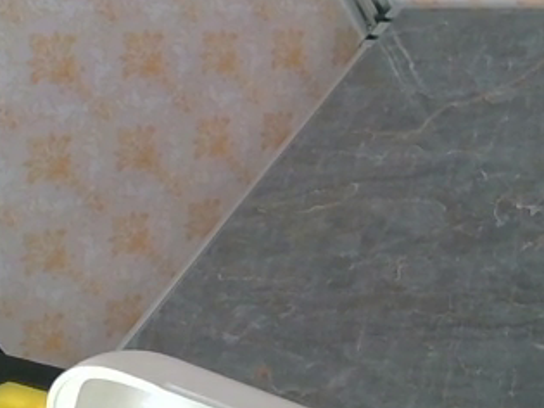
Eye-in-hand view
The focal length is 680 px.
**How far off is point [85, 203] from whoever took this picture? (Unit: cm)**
70.2

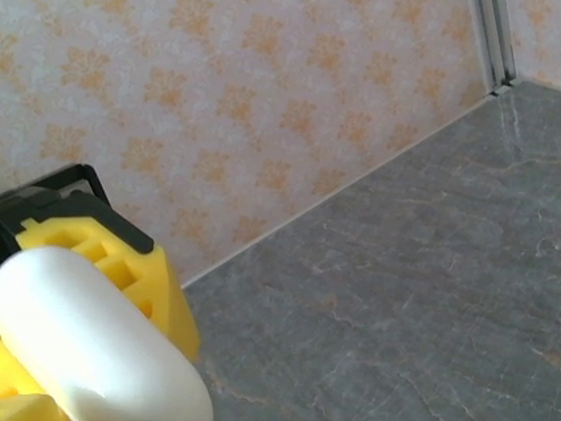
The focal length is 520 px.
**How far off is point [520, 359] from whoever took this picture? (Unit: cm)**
42.0

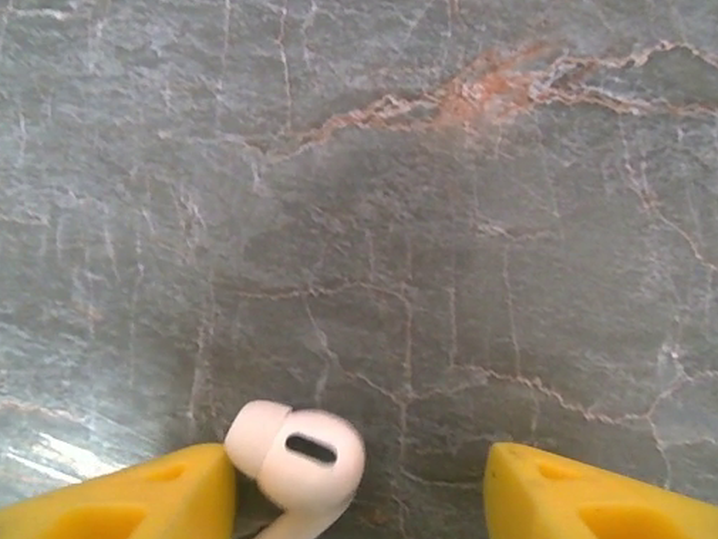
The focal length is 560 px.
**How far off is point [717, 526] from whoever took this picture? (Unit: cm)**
6.4

